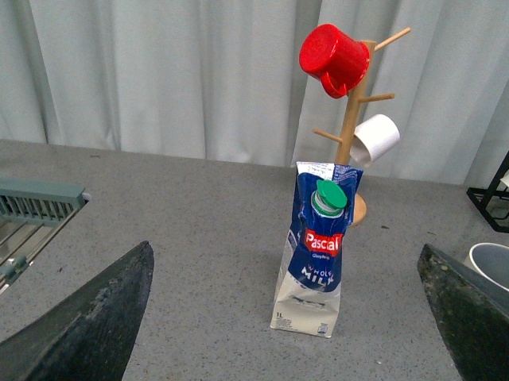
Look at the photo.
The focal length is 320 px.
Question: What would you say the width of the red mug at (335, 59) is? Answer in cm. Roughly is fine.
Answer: About 9 centimetres

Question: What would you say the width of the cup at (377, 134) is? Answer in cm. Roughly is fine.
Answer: About 6 centimetres

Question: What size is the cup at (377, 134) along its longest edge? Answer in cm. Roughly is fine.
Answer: About 9 centimetres

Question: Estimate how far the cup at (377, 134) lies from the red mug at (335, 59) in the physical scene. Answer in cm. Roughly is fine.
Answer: About 17 centimetres

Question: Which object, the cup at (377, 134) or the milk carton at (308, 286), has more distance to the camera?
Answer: The cup

